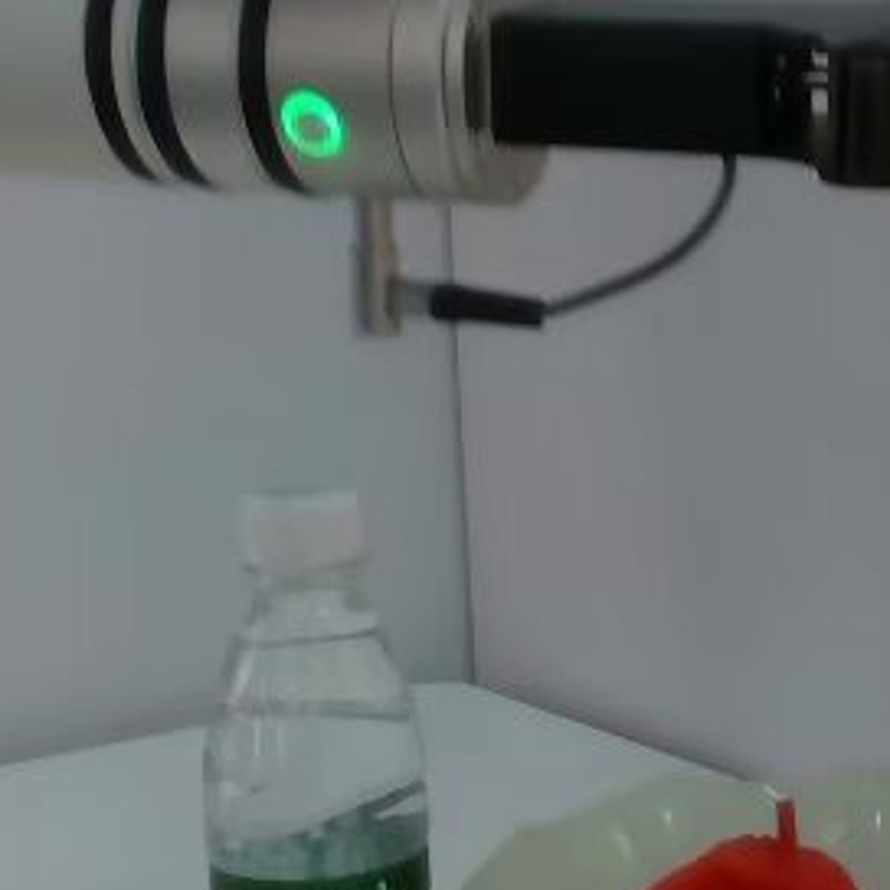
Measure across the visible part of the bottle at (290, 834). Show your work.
True size ≈ 5.8 cm
Endpoints: (207, 838), (426, 828)
Size in pixels = sqrt((426 - 207)^2 + (838 - 828)^2) = 219 px
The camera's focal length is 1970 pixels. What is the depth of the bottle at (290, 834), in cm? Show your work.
Depth = focal length * true size / size in pixels = 1970 * 5.8 / 219 = 52.2 cm
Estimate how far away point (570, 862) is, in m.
0.628
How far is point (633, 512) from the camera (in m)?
0.948
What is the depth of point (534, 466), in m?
1.025
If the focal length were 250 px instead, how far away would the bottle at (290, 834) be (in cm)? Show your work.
Depth = focal length * true size / size in pixels = 250 * 5.8 / 219 = 6.6 cm
